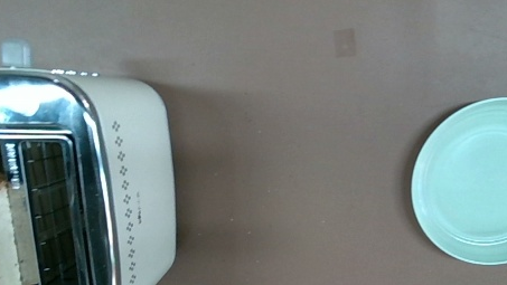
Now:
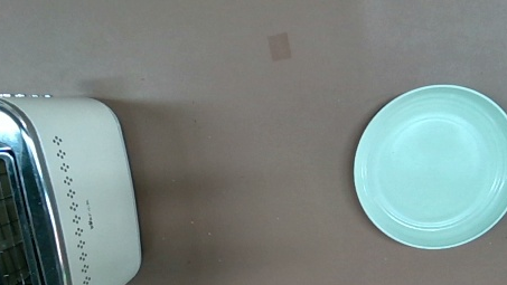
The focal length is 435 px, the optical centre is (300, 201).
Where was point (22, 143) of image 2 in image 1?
[84, 127]
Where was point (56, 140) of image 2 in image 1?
[115, 125]
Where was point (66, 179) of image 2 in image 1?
[122, 169]
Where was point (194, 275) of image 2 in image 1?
[228, 275]
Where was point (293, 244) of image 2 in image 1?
[337, 249]
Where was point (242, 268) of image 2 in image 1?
[280, 271]
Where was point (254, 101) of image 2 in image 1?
[312, 97]
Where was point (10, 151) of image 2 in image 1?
[70, 135]
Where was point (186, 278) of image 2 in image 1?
[219, 278]
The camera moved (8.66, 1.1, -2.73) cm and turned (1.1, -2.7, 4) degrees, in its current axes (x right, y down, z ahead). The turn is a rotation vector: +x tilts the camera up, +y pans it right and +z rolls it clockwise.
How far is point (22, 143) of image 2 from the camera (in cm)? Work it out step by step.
In image 1: (84, 127)
Lens distortion: small
Without the rotation = (84, 127) rotated by (-1.1, 2.7, -4) degrees = (105, 151)
Parallax in x = 105 − 22 = 83 px
Pixels from centre = 105 − 300 = -195 px
Depth = (focal length × move right − pixels from centre × move ahead) / parallax = (435 × 8.66 − (-195) × (-2.73)) / 83 = (3767.1 − 532.35) / 83 = 3234.75 / 83 = 39.0 cm
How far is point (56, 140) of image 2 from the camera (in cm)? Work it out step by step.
In image 1: (115, 125)
Lens distortion: small
Without the rotation = (115, 125) rotated by (-1.1, 2.7, -4) degrees = (135, 147)
Parallax in x = 135 − 56 = 79 px
Pixels from centre = 135 − 300 = -165 px
Depth = (focal length × move right − pixels from centre × move ahead) / parallax = (435 × 8.66 − (-165) × (-2.73)) / 79 = (3767.1 − 450.45) / 79 = 3316.65 / 79 = 42.0 cm
